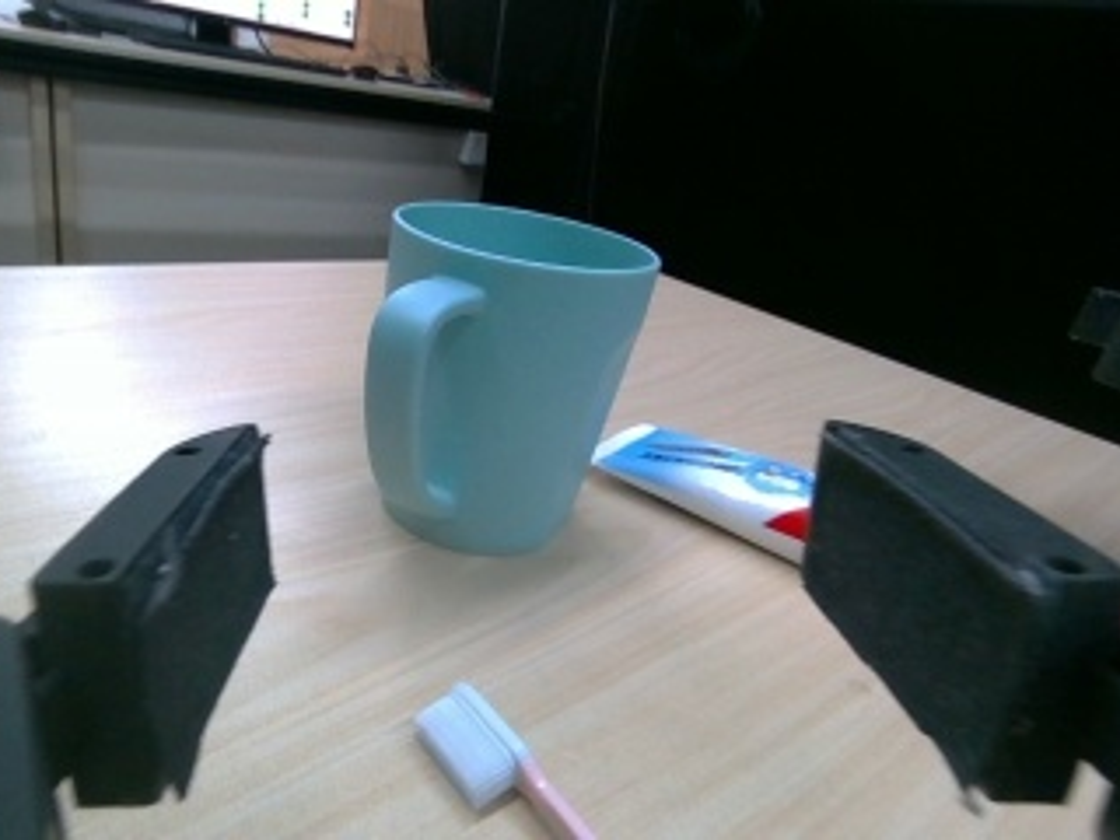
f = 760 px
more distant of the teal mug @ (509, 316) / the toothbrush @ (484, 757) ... The teal mug.
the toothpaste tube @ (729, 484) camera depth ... 11 in.
